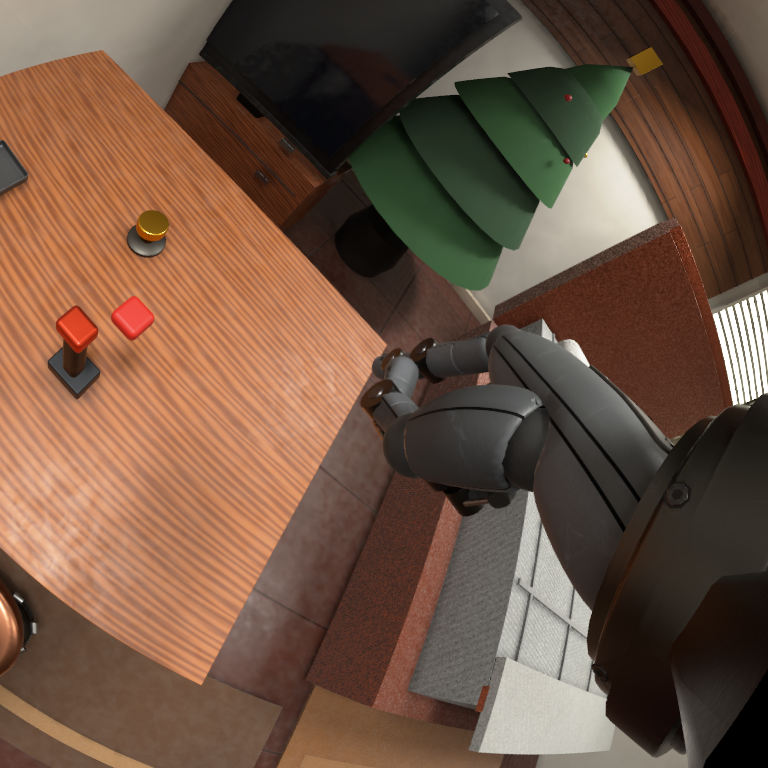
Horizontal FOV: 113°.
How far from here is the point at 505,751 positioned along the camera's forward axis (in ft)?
2.611

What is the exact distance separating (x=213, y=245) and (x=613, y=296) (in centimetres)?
217.0

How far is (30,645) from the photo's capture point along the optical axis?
25.25 inches

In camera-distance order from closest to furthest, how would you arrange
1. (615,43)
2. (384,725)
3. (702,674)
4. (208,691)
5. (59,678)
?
(702,674) → (59,678) → (208,691) → (384,725) → (615,43)

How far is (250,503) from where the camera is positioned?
66.9 centimetres

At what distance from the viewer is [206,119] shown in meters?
1.469

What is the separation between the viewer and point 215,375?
0.706 m

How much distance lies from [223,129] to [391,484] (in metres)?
1.943

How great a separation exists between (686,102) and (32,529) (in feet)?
11.328

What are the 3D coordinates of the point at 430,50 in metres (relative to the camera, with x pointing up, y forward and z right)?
(1.225, 1.062, 0.171)

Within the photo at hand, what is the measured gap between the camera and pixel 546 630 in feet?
3.992

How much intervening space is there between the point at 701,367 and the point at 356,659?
2667 millimetres

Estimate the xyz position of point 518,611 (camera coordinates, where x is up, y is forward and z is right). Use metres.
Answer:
(-0.779, 1.128, 0.461)

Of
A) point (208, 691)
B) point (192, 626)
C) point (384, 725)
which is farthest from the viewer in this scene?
point (384, 725)

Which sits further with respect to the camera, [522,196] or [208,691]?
[522,196]

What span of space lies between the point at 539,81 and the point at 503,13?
491mm

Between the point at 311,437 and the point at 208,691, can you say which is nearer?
the point at 311,437

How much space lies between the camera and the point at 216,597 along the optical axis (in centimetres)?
55.6

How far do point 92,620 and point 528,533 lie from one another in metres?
1.364

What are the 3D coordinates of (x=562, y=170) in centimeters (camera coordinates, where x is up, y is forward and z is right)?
(100.9, 152.3, 84.3)

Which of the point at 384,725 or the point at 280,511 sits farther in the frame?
the point at 384,725

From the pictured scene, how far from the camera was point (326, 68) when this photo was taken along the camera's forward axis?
1210mm

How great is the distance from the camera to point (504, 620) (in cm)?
106.3
